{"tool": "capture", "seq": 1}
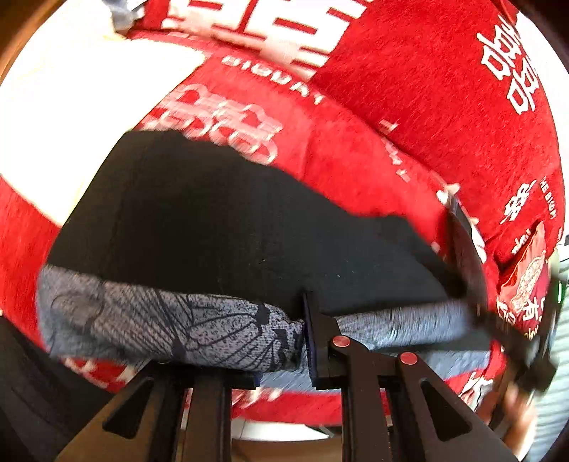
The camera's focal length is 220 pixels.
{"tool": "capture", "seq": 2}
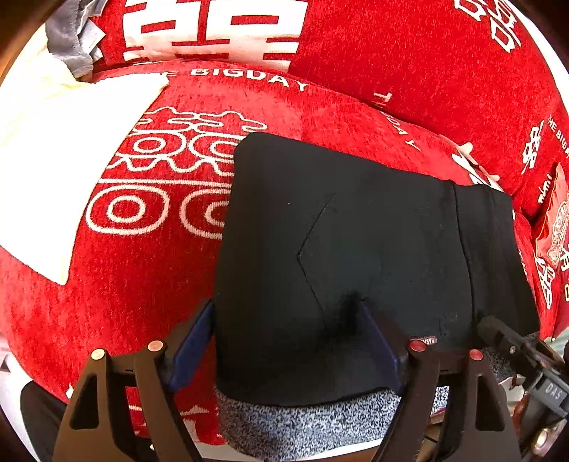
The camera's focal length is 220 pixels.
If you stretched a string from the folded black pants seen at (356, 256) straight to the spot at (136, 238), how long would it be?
15.5 centimeters

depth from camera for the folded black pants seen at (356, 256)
12.3 centimeters

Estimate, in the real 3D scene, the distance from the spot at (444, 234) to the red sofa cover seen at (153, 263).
21.9 centimeters

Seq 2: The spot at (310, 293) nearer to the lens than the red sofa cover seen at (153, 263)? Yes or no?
Yes

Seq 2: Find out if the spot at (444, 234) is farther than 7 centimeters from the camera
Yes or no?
Yes

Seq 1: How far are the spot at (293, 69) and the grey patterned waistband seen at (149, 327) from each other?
45.9 centimeters

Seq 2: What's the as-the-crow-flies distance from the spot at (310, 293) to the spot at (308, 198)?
5.7 centimeters

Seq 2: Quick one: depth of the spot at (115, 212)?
13.8 centimeters

